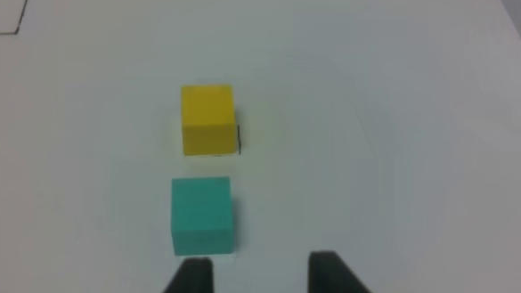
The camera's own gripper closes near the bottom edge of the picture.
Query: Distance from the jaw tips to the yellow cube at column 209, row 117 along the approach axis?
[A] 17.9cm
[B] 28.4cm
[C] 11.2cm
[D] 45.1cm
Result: B
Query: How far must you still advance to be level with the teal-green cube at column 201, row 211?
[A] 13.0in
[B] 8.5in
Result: B
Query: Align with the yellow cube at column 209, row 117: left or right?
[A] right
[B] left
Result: B
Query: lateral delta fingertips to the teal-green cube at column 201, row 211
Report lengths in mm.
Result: 20mm to the left
